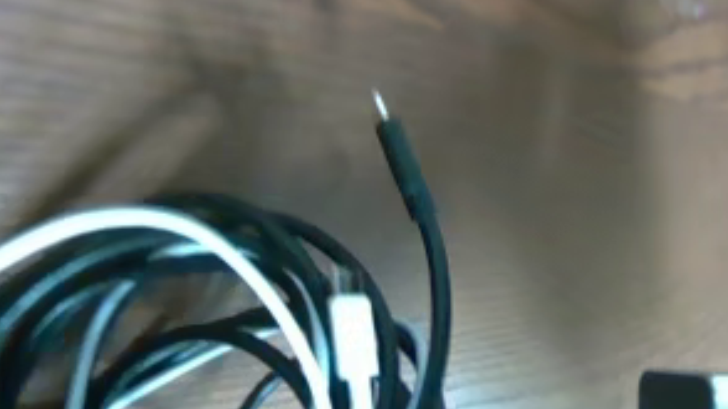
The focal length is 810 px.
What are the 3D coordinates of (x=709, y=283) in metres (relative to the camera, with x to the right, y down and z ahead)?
(0.235, 0.053, 0.519)

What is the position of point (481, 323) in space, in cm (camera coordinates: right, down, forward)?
(5.2, 5.2, 34.7)

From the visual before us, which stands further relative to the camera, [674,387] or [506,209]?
[506,209]

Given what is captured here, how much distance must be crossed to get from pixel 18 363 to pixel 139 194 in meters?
0.052

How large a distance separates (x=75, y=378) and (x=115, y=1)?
0.291ft

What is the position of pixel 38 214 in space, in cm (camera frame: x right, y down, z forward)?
(-7.6, 0.3, 20.3)

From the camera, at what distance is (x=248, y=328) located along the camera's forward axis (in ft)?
0.725

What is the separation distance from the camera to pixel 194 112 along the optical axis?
0.726 feet

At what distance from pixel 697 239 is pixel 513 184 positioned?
21.2 centimetres

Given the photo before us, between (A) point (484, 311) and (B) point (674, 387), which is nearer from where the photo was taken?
(B) point (674, 387)

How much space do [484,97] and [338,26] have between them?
7.7cm

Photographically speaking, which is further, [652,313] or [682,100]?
[652,313]

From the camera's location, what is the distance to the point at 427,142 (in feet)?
0.936

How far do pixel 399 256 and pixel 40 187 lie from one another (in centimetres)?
13.2

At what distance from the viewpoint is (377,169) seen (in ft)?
0.898

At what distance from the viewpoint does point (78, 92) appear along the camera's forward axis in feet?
0.655

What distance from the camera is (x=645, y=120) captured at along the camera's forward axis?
1.266ft

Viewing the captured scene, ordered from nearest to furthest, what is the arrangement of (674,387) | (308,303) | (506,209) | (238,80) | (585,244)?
(308,303), (674,387), (238,80), (506,209), (585,244)

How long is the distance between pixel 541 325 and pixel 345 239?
15.0 centimetres

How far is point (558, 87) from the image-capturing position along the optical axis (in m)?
0.327

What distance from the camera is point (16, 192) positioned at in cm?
19.8

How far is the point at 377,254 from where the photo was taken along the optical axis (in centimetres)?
28.7

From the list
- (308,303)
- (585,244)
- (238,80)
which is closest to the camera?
(308,303)
